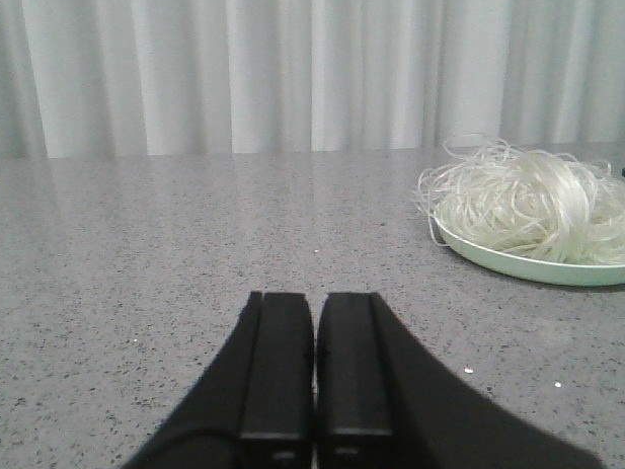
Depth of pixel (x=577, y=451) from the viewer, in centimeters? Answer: About 6.3 cm.
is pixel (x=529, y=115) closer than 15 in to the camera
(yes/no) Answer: No.
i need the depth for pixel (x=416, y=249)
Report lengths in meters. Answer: About 0.418 m.
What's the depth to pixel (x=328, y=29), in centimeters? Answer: About 73.1 cm.
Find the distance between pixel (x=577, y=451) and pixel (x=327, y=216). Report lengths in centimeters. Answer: About 44.3 cm.
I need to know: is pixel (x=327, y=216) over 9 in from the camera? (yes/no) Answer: Yes.
